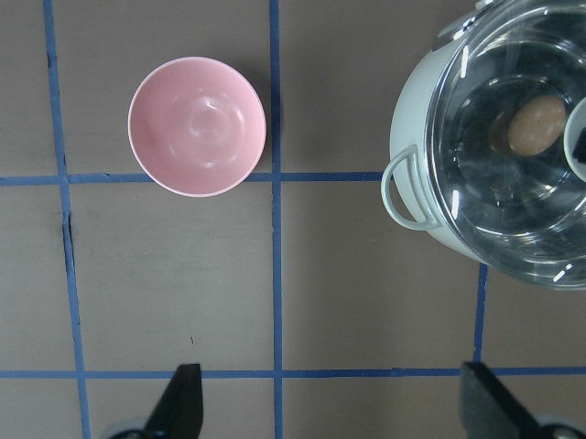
**Question:** On which side, left or right, of the fingers is the pot seen at [404, 119]? Answer in a sentence.
**Answer:** To bring the tool in line with the pot seen at [404, 119], nudge it right.

**Question:** How far is the pot seen at [404, 119] in front of your fingers, counting only the direction they point? Answer in a sentence.
**Answer:** For the fingertips to be even with the pot seen at [404, 119], the arm must advance 25.1 centimetres.

